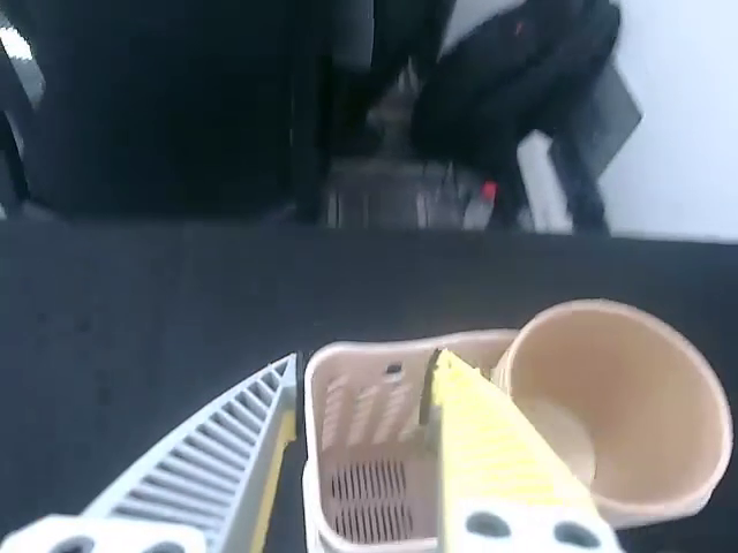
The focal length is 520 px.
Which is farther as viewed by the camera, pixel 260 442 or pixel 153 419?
pixel 153 419

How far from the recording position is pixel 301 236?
42.6 cm

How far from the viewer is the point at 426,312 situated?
39.8 centimetres

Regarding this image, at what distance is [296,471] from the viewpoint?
33.2 centimetres

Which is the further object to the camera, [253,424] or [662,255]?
[662,255]

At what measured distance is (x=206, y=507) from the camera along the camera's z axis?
80mm

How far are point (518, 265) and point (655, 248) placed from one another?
0.124m

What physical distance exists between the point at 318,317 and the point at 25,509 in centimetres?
21.4

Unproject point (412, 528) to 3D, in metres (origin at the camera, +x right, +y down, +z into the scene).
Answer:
(0.034, 0.156, 0.318)

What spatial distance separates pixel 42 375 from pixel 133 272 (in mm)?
92

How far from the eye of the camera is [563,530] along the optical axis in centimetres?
7.6

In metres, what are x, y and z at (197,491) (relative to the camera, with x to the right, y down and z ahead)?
(-0.025, 0.035, 0.083)

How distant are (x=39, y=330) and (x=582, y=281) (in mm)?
408

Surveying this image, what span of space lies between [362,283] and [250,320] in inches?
3.52

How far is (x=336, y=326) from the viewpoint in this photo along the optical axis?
0.386m

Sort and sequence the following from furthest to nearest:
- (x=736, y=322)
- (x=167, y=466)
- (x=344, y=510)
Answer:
(x=736, y=322)
(x=344, y=510)
(x=167, y=466)

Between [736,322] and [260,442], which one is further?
[736,322]

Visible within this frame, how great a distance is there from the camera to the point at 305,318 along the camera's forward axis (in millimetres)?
388

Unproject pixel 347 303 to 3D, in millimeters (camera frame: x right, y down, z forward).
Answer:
(-6, 26, 397)

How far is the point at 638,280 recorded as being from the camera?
42.7 centimetres

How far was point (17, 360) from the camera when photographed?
0.355 m

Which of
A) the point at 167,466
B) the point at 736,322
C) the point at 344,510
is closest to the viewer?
the point at 167,466
